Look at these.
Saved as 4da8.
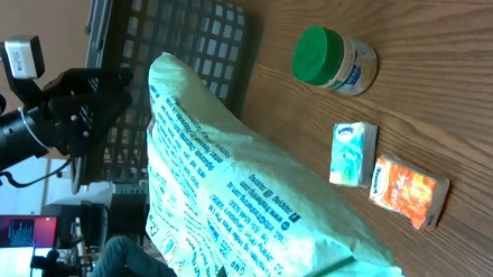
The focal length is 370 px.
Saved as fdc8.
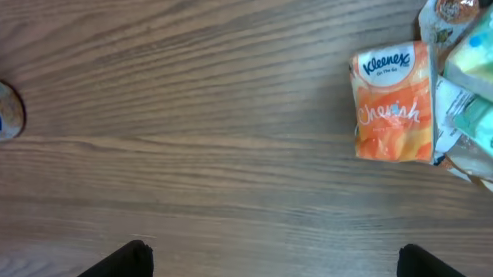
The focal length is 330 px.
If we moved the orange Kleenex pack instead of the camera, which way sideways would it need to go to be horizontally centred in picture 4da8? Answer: left
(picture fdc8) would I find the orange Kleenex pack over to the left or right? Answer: right
